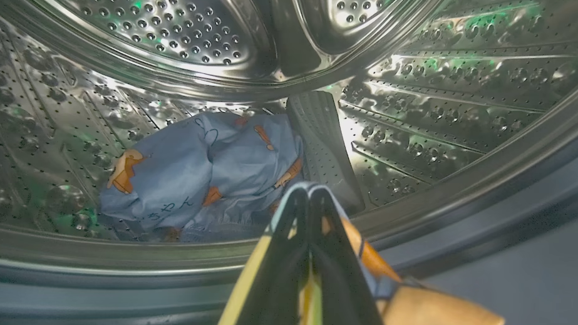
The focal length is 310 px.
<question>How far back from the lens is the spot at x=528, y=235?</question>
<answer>4.8 inches.</answer>
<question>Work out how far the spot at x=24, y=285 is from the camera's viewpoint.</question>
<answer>5.9 inches.</answer>
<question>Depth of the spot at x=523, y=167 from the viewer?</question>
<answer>5.0 inches.</answer>
